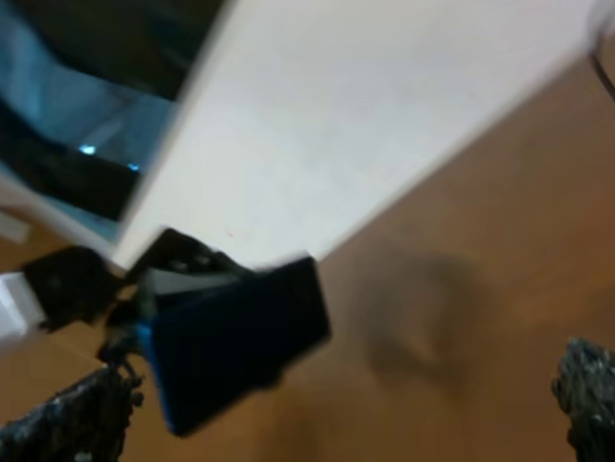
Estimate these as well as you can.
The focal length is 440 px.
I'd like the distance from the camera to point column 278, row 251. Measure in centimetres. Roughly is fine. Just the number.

88

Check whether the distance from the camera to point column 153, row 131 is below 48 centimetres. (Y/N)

N.

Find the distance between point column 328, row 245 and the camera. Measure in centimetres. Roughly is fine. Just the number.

82

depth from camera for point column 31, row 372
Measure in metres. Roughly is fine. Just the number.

0.88

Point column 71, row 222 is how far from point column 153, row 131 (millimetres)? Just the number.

401

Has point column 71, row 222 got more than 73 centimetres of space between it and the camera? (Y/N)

Y.

